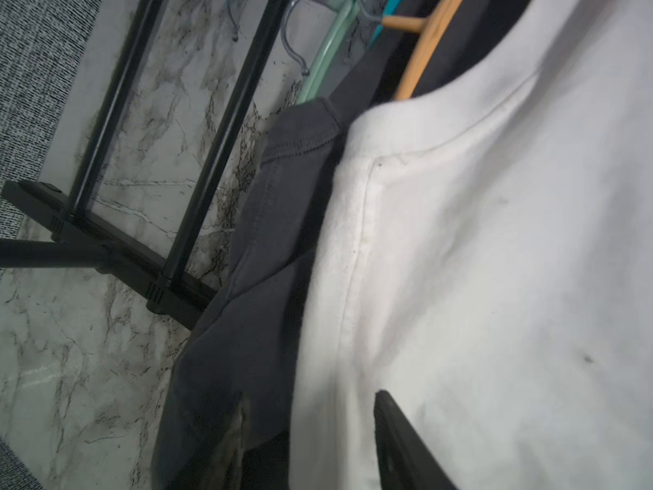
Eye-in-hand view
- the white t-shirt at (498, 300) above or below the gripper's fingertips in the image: above
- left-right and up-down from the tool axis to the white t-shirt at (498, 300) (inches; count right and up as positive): 2.9, 1.0
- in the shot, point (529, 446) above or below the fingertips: below
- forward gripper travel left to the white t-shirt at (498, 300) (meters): 0.023
